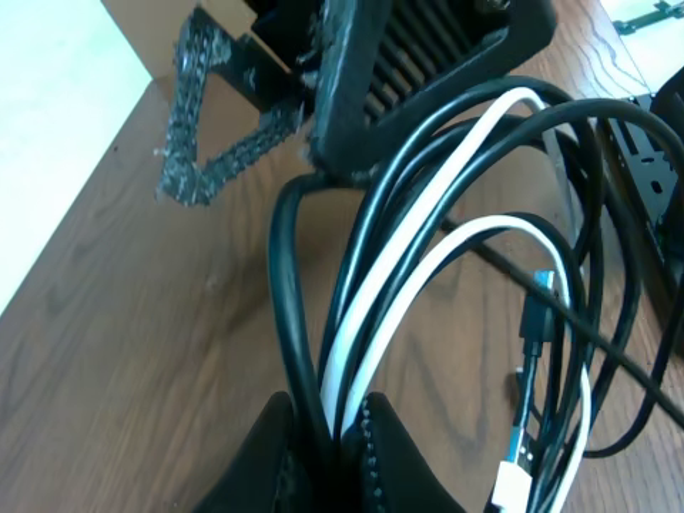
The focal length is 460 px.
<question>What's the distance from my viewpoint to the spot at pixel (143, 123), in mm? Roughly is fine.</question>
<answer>822 mm</answer>
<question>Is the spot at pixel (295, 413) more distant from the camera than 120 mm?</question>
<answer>No</answer>
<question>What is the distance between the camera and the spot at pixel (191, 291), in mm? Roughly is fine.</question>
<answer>520 mm</answer>
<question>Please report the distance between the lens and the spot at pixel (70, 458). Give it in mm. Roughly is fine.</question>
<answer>424 mm</answer>
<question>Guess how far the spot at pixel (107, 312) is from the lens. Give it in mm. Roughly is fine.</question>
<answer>535 mm</answer>
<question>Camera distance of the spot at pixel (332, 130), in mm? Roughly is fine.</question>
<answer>102 mm</answer>
